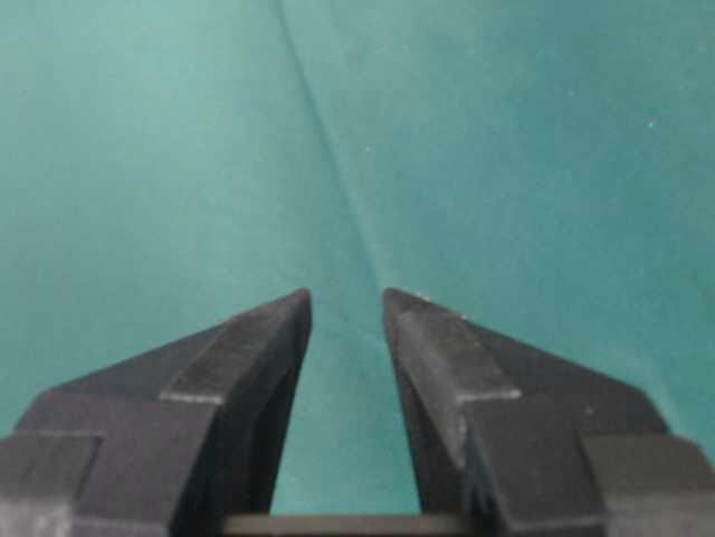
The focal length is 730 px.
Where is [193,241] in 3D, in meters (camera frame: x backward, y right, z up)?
(-0.280, -0.061, 0.014)

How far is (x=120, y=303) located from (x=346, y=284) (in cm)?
8.3

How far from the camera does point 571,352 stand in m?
0.249

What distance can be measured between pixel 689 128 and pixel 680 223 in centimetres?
5.1

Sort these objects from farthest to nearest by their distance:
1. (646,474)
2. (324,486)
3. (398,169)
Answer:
1. (398,169)
2. (324,486)
3. (646,474)

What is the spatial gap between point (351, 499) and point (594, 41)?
23.7 centimetres

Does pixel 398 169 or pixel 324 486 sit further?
pixel 398 169

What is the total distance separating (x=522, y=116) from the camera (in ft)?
1.015

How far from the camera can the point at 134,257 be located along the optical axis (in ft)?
0.905

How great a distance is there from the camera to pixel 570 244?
27.4 centimetres

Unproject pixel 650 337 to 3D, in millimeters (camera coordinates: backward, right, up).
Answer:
(-253, 104, -20)

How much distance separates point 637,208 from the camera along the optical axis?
0.927 feet

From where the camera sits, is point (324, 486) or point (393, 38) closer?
point (324, 486)

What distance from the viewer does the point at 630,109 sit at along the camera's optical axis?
1.022ft

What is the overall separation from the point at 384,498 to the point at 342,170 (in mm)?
132

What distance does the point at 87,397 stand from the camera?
8.4 cm

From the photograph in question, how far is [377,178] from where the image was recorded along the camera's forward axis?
0.291 m

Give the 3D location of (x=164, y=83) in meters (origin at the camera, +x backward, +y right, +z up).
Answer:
(-0.329, -0.085, 0.088)

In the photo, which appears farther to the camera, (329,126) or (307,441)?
(329,126)

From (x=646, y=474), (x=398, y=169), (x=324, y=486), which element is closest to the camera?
(x=646, y=474)

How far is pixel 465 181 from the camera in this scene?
0.290 m

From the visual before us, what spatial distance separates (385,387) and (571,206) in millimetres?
106

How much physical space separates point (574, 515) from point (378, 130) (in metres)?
0.253
